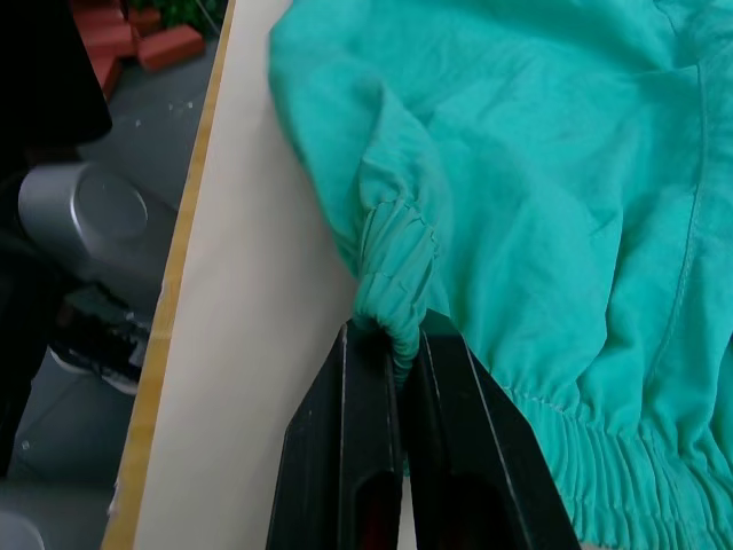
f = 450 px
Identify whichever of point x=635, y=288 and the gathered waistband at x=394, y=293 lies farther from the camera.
point x=635, y=288
